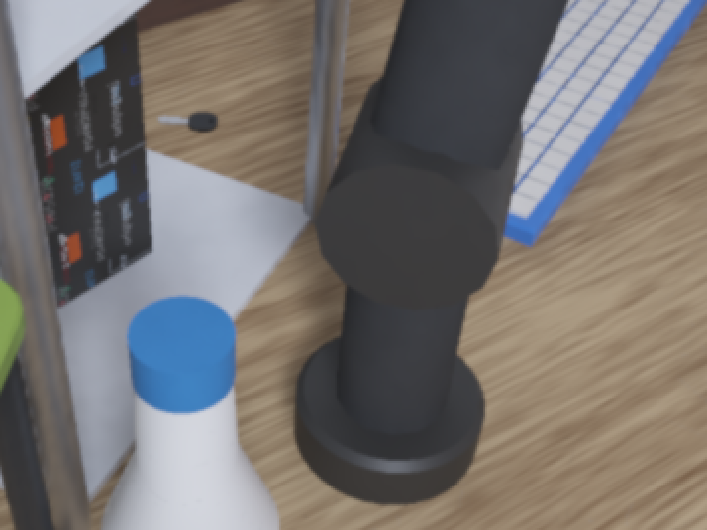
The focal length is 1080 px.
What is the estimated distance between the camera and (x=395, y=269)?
43.8 centimetres

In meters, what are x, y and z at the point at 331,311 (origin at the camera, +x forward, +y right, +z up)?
(0.634, -0.013, -0.027)

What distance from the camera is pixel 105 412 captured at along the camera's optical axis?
557 mm

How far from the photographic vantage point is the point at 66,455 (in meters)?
0.461

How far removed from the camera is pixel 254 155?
29.16 inches

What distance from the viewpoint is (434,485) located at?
0.528 metres

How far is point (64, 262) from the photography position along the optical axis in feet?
1.945

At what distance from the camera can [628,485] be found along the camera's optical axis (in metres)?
0.558

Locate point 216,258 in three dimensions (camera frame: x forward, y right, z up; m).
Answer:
(0.652, -0.083, 0.004)

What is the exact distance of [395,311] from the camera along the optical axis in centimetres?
47.0

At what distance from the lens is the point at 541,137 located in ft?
2.461
